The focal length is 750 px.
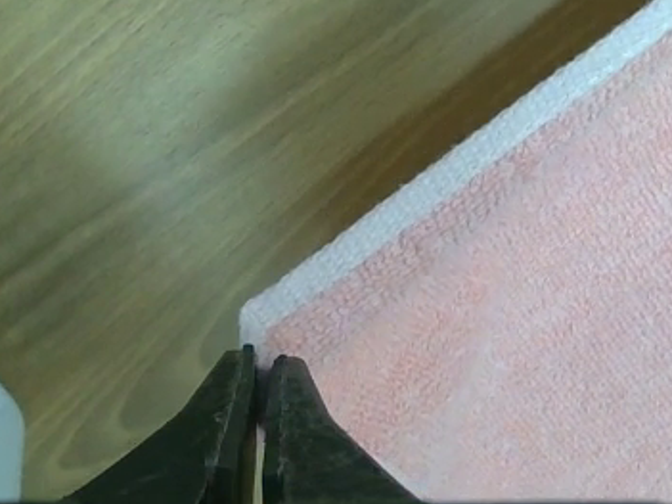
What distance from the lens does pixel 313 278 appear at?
210mm

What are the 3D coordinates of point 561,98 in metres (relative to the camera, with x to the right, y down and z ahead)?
(0.061, -0.042, 0.210)

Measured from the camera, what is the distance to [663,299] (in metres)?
0.241

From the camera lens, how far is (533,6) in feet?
0.683

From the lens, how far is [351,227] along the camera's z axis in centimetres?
20.5

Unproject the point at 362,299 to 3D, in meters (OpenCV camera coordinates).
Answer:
(0.008, 0.014, 0.224)

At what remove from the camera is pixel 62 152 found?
21.5cm

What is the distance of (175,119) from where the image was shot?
8.40 inches

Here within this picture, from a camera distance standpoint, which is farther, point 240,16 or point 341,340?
point 341,340

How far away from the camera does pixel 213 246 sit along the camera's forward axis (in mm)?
224

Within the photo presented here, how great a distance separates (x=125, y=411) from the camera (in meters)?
0.240

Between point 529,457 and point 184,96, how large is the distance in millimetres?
162

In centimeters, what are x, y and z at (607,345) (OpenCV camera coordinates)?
(8.7, 3.0, 24.4)

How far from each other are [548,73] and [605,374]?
0.328ft

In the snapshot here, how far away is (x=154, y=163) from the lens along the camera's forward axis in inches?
8.53

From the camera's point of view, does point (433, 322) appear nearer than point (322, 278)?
No

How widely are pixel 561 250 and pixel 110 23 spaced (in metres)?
0.147

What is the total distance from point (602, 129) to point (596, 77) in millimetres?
16

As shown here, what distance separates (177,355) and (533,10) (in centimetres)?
14.5

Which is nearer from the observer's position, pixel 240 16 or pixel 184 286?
pixel 240 16

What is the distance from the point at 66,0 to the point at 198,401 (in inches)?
5.46
